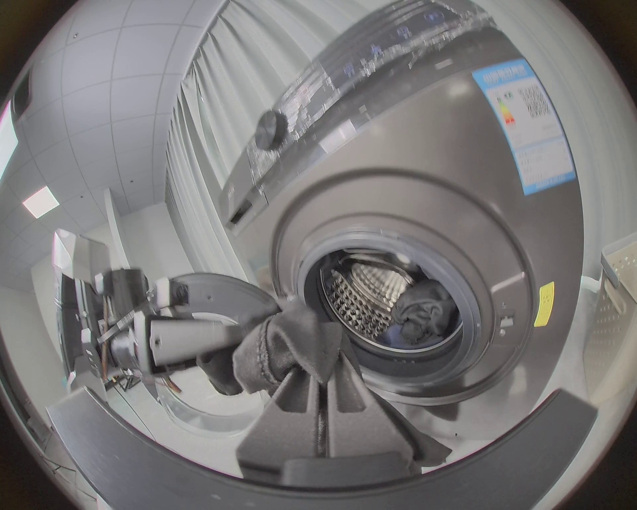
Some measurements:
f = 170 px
What's the depth of the spot at pixel (431, 312) in this frame?
A) 0.169 m B) 0.322 m
-> B
What is the distance between the spot at pixel (431, 312) and the spot at pixel (472, 281), measured point to point?
A) 0.211 m B) 0.088 m C) 0.136 m D) 0.328 m
-> A
depth of the spot at pixel (425, 298) relative to the spot at pixel (473, 253), how much more
A) 0.418 m B) 0.204 m C) 0.099 m D) 0.048 m
-> B
How far is the spot at pixel (393, 159) from where the picture was taken?
A) 0.422 m B) 0.712 m C) 0.250 m D) 0.148 m
-> D
What's the additional depth of the spot at pixel (415, 298) compared with the spot at pixel (457, 194)?
A) 0.170 m B) 0.119 m C) 0.241 m D) 0.084 m
-> C
Is the spot at pixel (472, 281) more than 0.29 m from where the picture was taken?
A) No B) Yes
-> A
